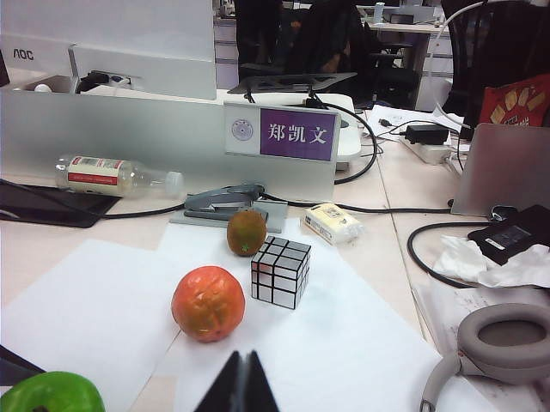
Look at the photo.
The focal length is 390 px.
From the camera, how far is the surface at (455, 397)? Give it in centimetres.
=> It's 36.7 centimetres away.
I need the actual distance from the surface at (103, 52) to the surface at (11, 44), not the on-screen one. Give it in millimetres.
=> Close to 272 millimetres.
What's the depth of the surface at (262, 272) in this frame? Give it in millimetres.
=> Maybe 456 millimetres.
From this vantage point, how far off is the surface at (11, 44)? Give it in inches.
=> 34.0 inches from the camera.
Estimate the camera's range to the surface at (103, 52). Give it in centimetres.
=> Maybe 77.1 centimetres.
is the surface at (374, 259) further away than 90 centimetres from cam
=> no
